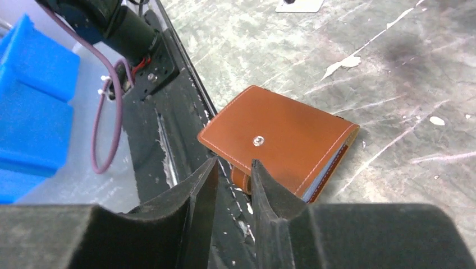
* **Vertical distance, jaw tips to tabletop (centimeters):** 6.5
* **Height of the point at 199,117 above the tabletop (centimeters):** 0.0
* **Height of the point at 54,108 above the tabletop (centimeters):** 3.1
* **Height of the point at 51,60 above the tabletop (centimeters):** 5.6
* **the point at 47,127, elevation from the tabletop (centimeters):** 3.6
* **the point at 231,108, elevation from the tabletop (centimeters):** 3.2
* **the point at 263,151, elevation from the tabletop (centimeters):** 3.5
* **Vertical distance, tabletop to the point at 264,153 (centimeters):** 3.5
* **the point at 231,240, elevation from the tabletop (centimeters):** 0.0
